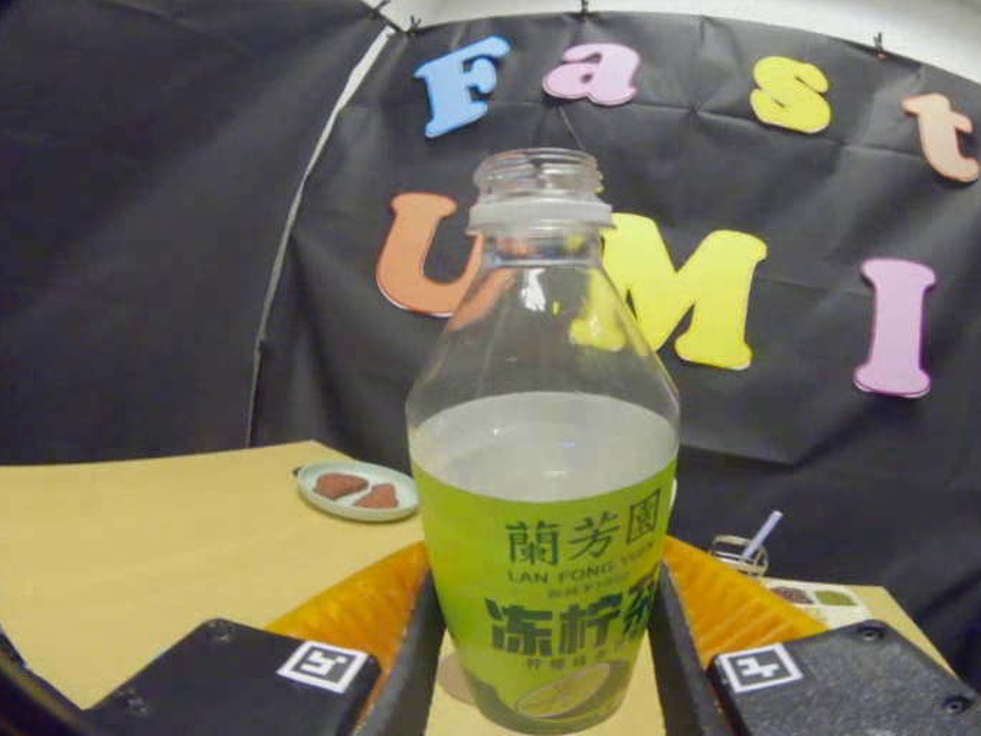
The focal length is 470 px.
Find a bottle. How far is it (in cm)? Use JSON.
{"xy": [543, 406], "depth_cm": 9.1}
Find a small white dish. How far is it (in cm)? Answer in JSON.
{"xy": [383, 476], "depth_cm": 78.0}
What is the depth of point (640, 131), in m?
0.83
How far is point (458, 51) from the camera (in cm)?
98.7
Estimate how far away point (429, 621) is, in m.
0.10
